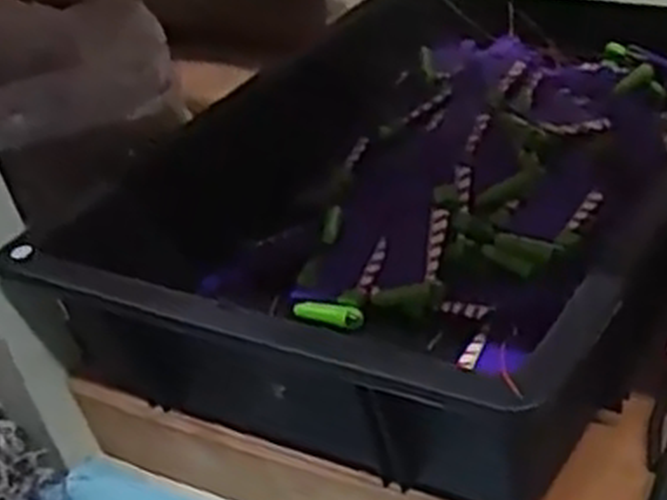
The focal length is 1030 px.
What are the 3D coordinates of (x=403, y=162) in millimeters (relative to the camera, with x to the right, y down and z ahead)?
(45, -55, 663)

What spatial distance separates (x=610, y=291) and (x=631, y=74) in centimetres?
29.8

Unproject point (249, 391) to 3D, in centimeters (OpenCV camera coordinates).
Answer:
(-4.0, 6.9, 51.4)

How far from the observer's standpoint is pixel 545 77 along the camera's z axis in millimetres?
704

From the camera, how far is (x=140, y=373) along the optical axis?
0.57m

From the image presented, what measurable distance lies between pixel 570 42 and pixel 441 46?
0.10 m

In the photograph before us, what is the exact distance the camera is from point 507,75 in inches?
28.15

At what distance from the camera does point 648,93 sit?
0.68 meters

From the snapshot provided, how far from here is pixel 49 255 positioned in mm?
561

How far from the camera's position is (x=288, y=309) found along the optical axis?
2.015ft

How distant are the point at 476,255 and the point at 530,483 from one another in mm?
170

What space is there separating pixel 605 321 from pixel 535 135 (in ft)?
0.70

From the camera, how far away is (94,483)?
0.63m

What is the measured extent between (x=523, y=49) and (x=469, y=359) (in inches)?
11.63

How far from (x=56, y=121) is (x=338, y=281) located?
224mm

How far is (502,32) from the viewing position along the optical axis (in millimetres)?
781

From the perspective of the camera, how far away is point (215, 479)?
60.0cm

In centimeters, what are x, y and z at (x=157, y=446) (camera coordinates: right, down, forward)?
(-10.1, 11.6, 62.0)
